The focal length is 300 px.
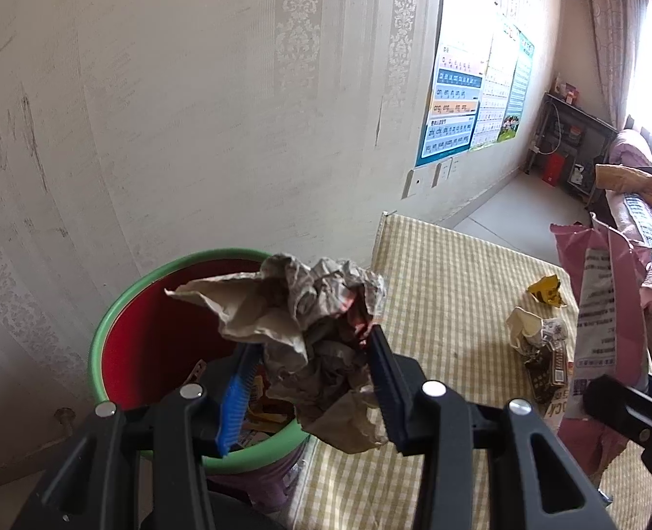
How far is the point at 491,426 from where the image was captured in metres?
0.064

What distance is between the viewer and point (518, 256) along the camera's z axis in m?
0.424

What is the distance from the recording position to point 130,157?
0.967ft

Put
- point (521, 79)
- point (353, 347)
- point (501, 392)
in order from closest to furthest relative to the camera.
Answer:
point (353, 347)
point (501, 392)
point (521, 79)

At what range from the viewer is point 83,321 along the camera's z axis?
13.88 inches

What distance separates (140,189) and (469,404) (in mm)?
407

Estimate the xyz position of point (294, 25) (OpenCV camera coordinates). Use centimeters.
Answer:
(-4.2, -34.3, 32.7)

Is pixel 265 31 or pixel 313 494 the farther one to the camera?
pixel 265 31

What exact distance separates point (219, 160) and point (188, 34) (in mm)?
189

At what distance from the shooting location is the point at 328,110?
1.541 feet

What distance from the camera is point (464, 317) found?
0.328 meters

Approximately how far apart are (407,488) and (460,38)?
36.93 inches

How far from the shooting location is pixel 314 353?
0.108 meters

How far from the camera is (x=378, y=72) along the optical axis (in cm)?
48.6

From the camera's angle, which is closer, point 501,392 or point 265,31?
point 501,392

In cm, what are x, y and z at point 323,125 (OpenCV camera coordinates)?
(-0.2, -24.2, 48.4)

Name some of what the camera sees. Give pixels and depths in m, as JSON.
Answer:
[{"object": "green trash bin", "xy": [131, 292], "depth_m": 0.282}, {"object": "wall", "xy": [170, 98], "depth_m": 0.288}]

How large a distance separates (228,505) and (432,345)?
0.246 metres
